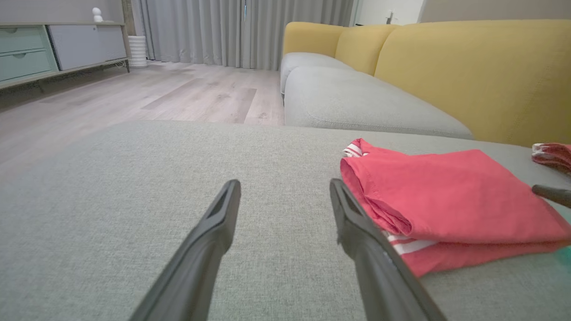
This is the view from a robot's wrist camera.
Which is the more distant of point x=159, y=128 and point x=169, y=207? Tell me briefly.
Point x=159, y=128, it's more distant.
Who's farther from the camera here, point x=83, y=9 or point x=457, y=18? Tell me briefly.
Looks like point x=83, y=9.
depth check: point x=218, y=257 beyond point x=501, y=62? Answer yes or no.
No
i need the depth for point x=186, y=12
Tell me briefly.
Somewhere near 125.2 inches.
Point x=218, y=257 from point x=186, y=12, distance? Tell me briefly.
Approximately 157.8 inches.
